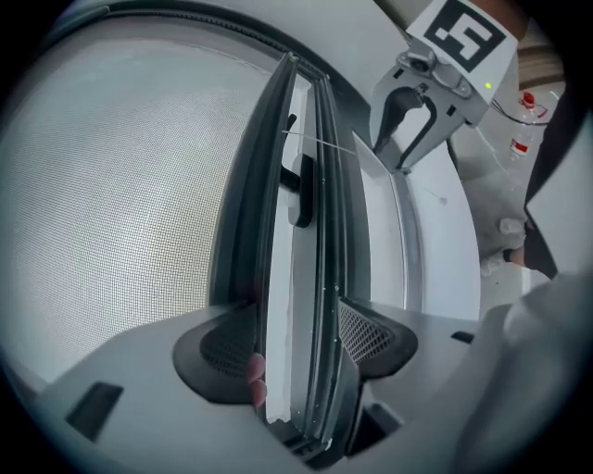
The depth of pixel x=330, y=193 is 17.9 cm.
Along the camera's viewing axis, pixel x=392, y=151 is 56.8 cm out.
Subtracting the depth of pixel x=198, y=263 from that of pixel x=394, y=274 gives 42.3 cm.
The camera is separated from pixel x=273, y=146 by 13.7 cm.
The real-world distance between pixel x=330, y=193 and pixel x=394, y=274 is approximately 59.8 cm.
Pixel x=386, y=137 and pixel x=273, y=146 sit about 14.2 cm from each other.
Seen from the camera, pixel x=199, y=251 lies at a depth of 13.4 cm.
